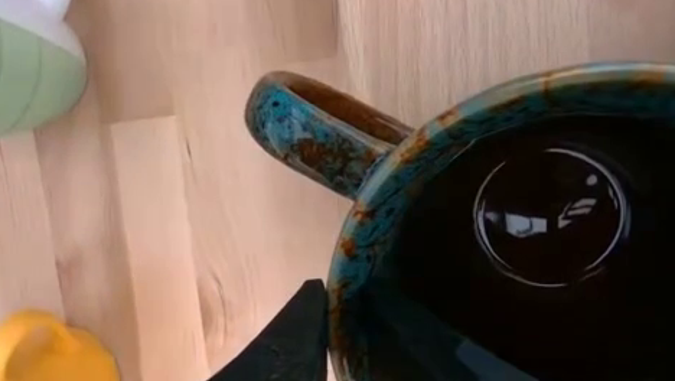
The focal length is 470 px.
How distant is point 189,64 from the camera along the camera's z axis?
0.251 m

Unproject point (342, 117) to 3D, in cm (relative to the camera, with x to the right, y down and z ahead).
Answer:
(0.1, -1.6, 10.4)

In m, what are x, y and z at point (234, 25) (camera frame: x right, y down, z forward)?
(-0.054, -0.086, 0.246)

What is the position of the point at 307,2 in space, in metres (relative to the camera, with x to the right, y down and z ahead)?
(-0.015, -0.094, 0.240)

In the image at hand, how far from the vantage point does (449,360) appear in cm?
6.8

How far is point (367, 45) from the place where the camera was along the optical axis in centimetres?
19.6

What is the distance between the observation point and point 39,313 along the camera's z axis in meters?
0.216

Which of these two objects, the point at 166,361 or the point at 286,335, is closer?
the point at 286,335

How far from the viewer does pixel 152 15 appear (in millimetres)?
251

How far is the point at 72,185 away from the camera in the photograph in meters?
0.266

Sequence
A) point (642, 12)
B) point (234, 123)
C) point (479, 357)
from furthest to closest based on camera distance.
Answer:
1. point (234, 123)
2. point (642, 12)
3. point (479, 357)

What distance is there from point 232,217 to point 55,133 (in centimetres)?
11.8

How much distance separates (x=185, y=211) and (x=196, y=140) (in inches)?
1.58

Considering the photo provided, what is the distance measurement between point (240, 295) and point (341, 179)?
177 millimetres

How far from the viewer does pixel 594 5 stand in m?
0.186

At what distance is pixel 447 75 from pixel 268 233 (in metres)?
0.122

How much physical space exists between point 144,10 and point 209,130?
0.074 meters

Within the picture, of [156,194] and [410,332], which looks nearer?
[410,332]

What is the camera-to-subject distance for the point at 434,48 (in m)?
0.193

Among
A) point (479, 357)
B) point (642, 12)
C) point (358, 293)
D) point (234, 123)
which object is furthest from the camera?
point (234, 123)

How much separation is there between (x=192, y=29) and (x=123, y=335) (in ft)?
0.598

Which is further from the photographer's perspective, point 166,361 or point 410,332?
point 166,361

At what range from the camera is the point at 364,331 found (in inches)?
3.91
